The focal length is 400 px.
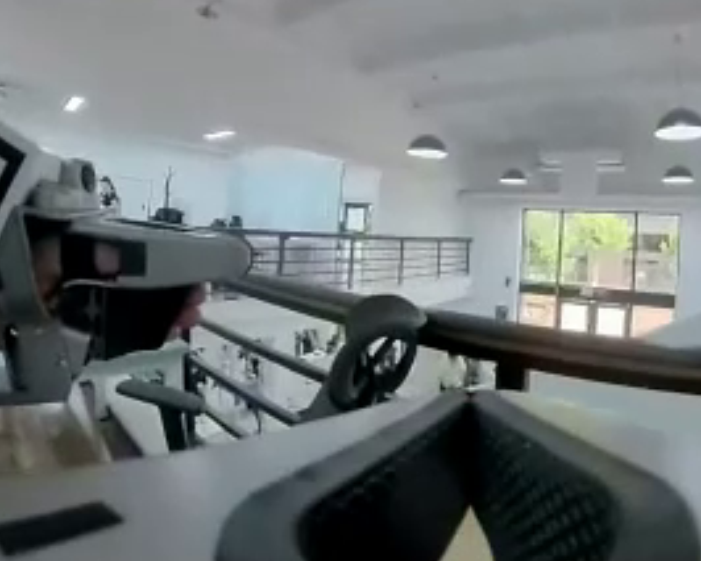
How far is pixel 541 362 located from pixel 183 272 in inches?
24.01

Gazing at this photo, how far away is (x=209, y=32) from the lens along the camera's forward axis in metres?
4.350

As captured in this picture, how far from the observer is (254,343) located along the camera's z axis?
1.302m

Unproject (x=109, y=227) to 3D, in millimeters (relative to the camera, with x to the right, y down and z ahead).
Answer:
(-140, -25, 229)

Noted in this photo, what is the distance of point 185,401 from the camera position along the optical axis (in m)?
1.041

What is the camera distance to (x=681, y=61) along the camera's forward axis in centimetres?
310.6

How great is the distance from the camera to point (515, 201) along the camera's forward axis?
18.834 feet

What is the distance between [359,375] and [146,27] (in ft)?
17.592

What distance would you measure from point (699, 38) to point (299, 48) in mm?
4983

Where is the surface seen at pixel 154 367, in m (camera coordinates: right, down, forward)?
(-0.625, 0.284, 1.313)

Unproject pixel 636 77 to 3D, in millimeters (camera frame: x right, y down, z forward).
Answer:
(3524, -2509, 3695)

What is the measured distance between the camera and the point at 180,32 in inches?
171.44

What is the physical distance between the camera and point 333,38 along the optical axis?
4621 millimetres

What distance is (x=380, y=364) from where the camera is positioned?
69.2 cm

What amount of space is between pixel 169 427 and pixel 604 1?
4.507 metres

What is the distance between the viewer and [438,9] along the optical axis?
358.4 cm
